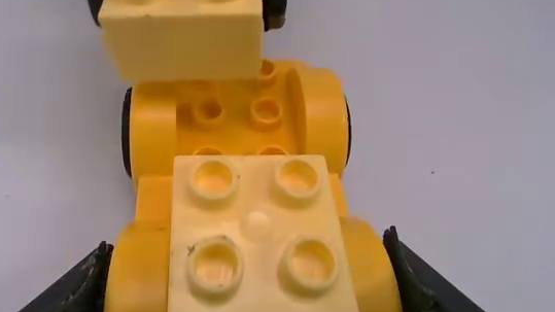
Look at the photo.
**Question:** Where does the car at (152, 133) sit laterally compared with the fingertips, in cm? Round it.
**Answer:** Left by 2cm

**Question:** Left or right: which way must the jaws travel to line up with the yellow block at (185, 50)?
[a] left [b] right
**Answer:** [a] left

**Question:** depth from camera for the yellow block at (185, 50)
[a] 18cm [b] 9cm
**Answer:** [b] 9cm

**Question:** Report fingertip-to-mounted block at (256, 227) range.
[a] 6cm [b] 9cm [c] 3cm [d] 4cm
**Answer:** [c] 3cm

